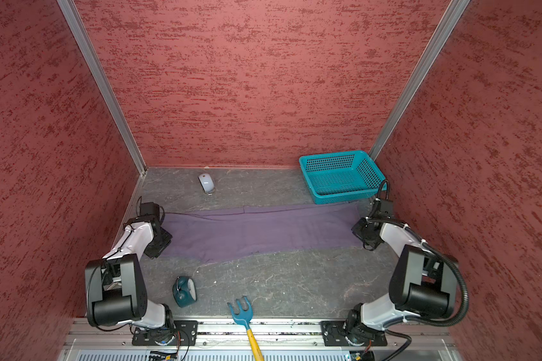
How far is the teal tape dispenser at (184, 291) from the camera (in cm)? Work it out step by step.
Opposite edges: (184, 276), (184, 306)
True span ≈ 9.7 cm
Span in pixels = 306 - 276 = 30 px
Focal length ≈ 230 px
Distance from the camera = focal length * true span / span in pixels = 230 * 9.7 / 30 = 74.4 cm
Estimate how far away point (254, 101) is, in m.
0.967
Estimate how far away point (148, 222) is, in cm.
64.2
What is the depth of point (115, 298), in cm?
44.4
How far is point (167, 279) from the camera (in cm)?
86.9
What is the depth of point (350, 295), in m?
0.840
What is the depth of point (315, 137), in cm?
111.6
